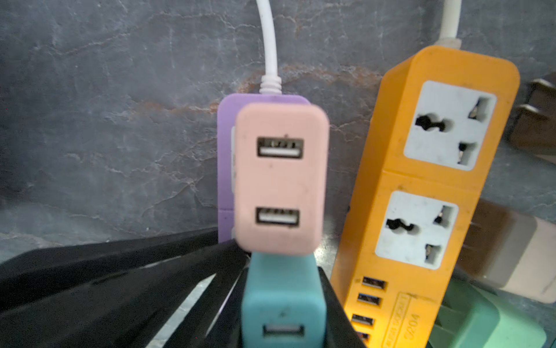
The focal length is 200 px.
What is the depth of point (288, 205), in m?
0.053
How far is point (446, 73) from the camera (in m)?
0.088
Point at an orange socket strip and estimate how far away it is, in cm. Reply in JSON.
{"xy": [389, 288], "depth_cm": 10.4}
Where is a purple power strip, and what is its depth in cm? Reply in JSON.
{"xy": [234, 102], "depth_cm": 9.5}
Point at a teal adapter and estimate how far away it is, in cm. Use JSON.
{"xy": [282, 305], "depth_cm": 5.7}
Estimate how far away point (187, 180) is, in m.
0.136
